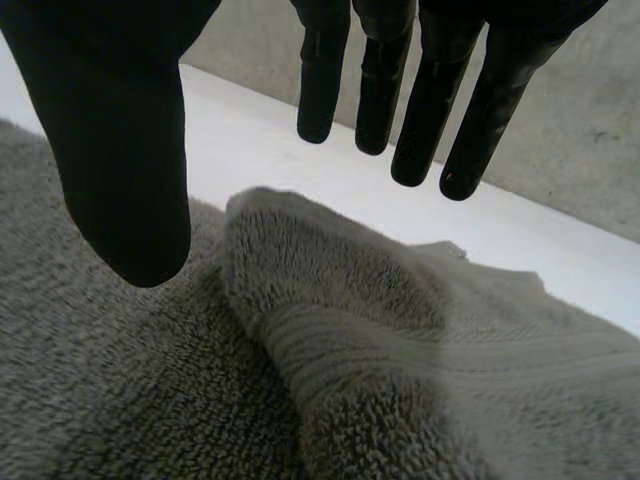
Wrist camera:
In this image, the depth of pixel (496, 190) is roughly 53.3 cm.
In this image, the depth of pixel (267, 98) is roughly 58.1 cm.
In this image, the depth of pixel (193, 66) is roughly 65.1 cm.
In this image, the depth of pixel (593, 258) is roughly 42.8 cm.
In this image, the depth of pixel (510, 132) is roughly 52.5 cm.
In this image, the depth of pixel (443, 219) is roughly 40.5 cm.
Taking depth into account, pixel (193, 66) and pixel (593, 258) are 63.4 cm apart.
